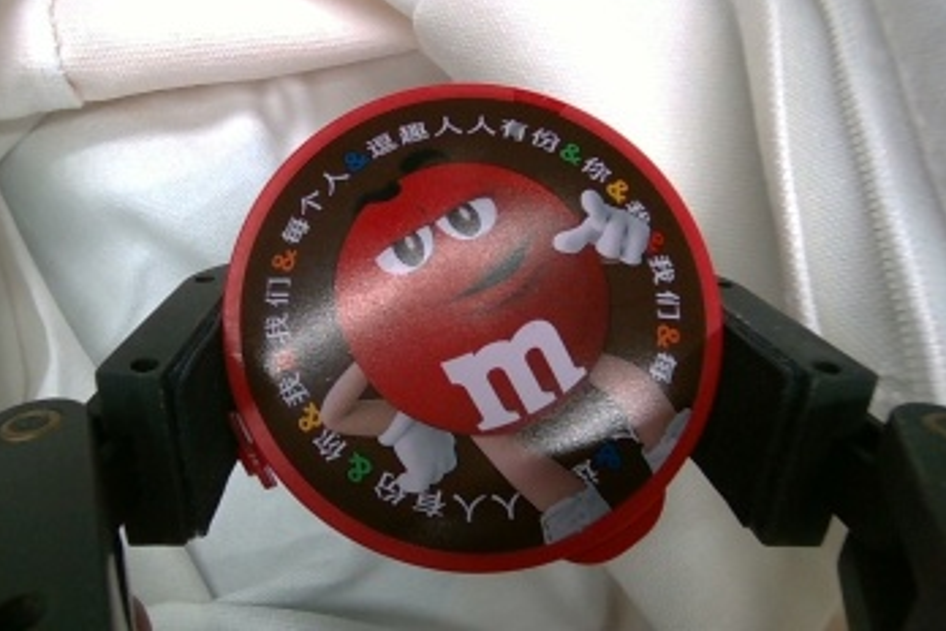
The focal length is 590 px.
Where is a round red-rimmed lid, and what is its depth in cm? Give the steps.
Position in the image: (471, 319)
Edges: (224, 327), (719, 327)
Span in pixels = 719 − 224 = 495 px
Real span ≈ 6.9 cm
Depth = focal length × real span / span in pixels = 590 × 6.9 / 495 = 8.2 cm
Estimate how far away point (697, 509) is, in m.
0.13
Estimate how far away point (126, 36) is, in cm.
14.1
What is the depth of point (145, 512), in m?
0.07
